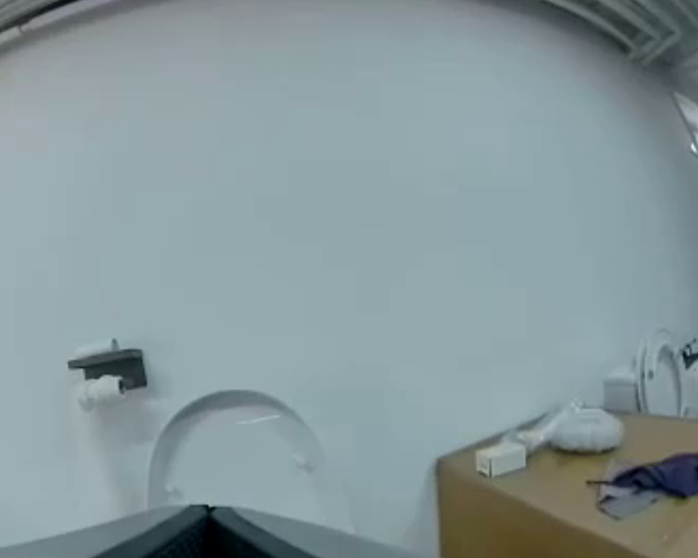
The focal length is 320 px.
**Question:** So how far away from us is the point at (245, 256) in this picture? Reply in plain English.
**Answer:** The point at (245, 256) sits 81.1 cm from the camera.

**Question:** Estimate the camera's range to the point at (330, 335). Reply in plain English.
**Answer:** Relative to the camera, the point at (330, 335) sits at a depth of 82.8 cm.

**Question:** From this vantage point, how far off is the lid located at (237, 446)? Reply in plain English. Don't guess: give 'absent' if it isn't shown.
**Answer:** In this image, the depth of the lid located at (237, 446) is roughly 51.8 cm.

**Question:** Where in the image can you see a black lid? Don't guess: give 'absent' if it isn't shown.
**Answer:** absent

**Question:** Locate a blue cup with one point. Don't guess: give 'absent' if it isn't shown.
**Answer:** absent

